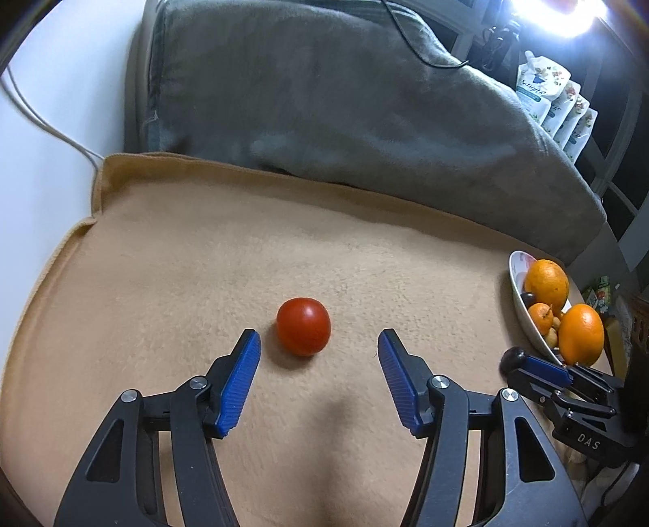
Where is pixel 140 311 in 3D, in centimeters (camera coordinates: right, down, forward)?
(-10.8, 2.5, 12.2)

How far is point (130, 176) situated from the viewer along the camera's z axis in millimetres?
166

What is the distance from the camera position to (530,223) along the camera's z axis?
0.282 metres

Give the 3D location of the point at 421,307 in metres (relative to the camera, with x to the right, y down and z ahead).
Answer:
(0.080, 0.030, 0.184)

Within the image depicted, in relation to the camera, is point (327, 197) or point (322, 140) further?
point (327, 197)

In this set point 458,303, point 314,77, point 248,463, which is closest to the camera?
point 248,463

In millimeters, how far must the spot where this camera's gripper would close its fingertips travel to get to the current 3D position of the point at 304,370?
24

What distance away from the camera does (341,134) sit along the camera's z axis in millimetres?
194

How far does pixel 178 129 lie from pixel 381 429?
0.943 ft

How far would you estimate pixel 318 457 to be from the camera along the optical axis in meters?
0.101

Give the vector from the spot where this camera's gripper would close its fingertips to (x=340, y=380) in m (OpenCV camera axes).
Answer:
(0.012, 0.029, 0.002)

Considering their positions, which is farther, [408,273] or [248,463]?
[408,273]

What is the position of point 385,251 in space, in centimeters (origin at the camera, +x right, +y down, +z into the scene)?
(5.8, -1.6, 21.4)

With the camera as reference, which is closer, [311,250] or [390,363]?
[390,363]

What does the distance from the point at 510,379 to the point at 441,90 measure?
253 millimetres

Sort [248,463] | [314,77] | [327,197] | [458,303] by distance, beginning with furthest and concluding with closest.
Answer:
1. [327,197]
2. [458,303]
3. [314,77]
4. [248,463]

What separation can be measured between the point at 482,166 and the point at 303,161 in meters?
0.187

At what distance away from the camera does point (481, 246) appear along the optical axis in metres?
0.269

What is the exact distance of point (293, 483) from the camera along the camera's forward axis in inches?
3.47

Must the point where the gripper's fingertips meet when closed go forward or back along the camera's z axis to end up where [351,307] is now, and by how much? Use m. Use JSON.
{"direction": "forward", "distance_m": 0.037}

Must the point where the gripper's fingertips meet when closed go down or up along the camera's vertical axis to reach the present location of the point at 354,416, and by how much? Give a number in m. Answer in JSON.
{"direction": "down", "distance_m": 0.047}

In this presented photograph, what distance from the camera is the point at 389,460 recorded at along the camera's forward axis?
105 mm

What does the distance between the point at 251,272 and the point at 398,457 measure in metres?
0.150

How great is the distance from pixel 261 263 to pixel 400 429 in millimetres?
142

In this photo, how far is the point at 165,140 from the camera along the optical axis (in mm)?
178

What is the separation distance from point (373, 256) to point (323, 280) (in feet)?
0.181

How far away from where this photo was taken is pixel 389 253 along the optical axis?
21.4 cm
